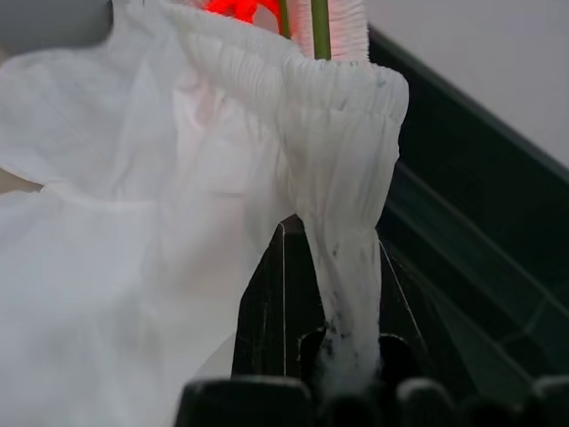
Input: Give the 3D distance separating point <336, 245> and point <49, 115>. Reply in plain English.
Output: ~33.7 cm
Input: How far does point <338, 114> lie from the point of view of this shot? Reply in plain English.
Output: Depth: 6.3 cm.
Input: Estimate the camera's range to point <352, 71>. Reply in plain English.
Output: Its depth is about 6.1 cm.
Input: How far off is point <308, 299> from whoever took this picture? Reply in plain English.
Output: 6.2 cm.
